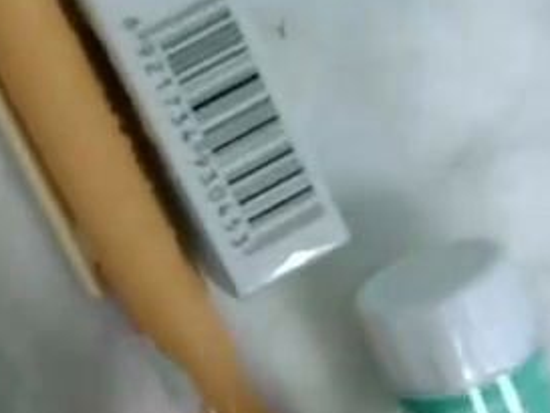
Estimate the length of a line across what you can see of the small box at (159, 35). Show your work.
Real span ≈ 1.8 cm
Edge pixels: (112, 59), (233, 0)
Span in the image = √((233 - 112)² + (59 - 0)²) = 135 px
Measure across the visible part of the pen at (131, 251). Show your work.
Real span ≈ 1.3 cm
Edge pixels: (96, 270), (173, 231)
Span in the image = √((173 - 96)² + (270 - 231)²) = 86 px
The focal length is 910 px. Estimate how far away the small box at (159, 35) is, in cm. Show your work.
Distance from the camera = focal length × real span / span in the image = 910 × 1.8 / 135 = 12.1 cm
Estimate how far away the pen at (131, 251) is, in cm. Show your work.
Distance from the camera = focal length × real span / span in the image = 910 × 1.3 / 86 = 13.8 cm
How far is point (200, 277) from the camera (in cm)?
14.0
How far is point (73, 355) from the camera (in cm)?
14.3
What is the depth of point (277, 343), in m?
0.15
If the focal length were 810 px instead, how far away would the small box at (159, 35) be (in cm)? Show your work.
Distance from the camera = focal length × real span / span in the image = 810 × 1.8 / 135 = 10.8 cm
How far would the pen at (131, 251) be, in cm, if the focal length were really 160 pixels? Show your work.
Distance from the camera = focal length × real span / span in the image = 160 × 1.3 / 86 = 2.4 cm
